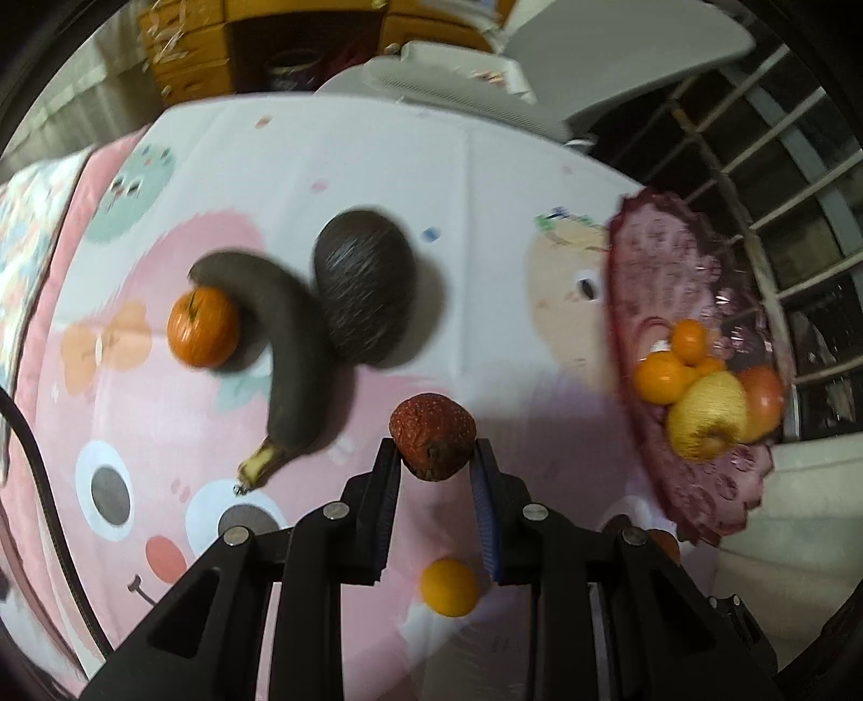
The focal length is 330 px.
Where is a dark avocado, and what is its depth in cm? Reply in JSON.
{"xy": [364, 259], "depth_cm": 14.4}
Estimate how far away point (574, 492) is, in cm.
19.4
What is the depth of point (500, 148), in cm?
25.2
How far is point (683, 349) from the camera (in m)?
0.215
